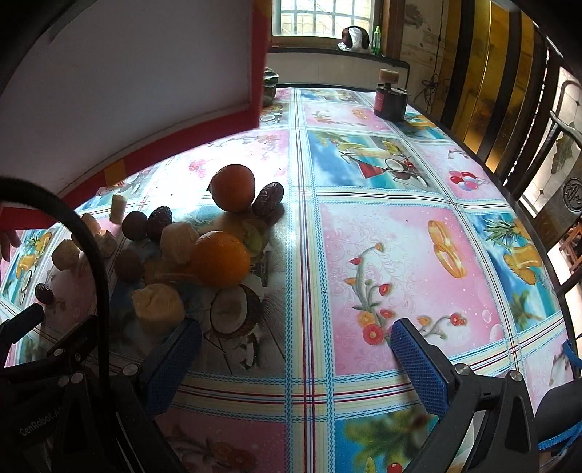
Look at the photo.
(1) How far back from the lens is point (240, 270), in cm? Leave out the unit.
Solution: 12.0
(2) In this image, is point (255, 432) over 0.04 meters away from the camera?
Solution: yep
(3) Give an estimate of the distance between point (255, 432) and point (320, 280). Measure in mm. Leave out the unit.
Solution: 92
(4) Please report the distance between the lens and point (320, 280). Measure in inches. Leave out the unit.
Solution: 5.2
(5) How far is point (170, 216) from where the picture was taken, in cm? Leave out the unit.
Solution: 15.4
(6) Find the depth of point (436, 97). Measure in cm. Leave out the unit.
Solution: 88.7
